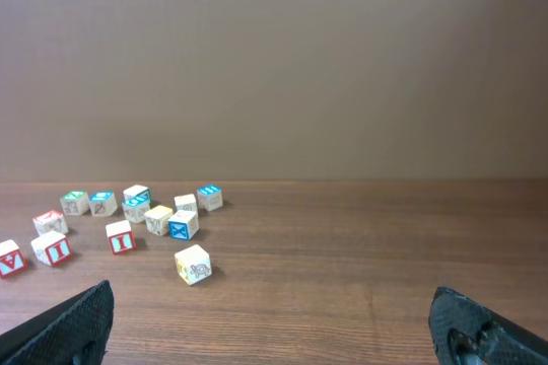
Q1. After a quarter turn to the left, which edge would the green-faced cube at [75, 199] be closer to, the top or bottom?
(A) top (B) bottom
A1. B

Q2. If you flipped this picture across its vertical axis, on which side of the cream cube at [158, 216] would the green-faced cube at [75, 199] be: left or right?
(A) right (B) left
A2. A

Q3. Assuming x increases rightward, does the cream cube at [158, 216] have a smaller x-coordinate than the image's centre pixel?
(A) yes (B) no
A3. A

